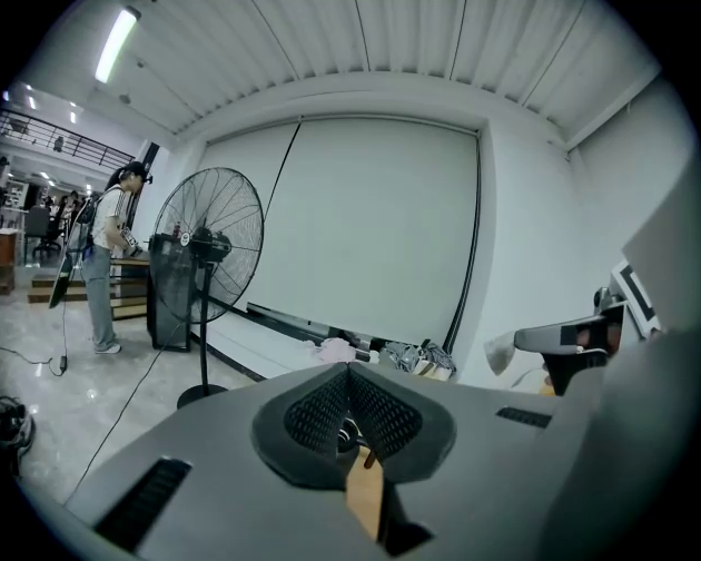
Question: The spot at pixel (x=496, y=332): more than 20 inches from the lens or not? Yes or no?
Answer: yes

Question: Report the point-to-point distance between the spot at pixel (x=433, y=148) and the spot at pixel (x=256, y=331). (Unit: inches) Leave out the unit.
Answer: 80.7

Question: What's nearer the camera in this picture, the spot at pixel (x=256, y=331) or the spot at pixel (x=201, y=242)?
Answer: spot at pixel (x=201, y=242)

Question: Report the depth value at the spot at pixel (x=400, y=345). (Unit: inches) Leave out the unit.
Answer: 41.1

Question: Is the spot at pixel (x=433, y=148) in excess of 23 inches from the lens? Yes or no?
Answer: yes

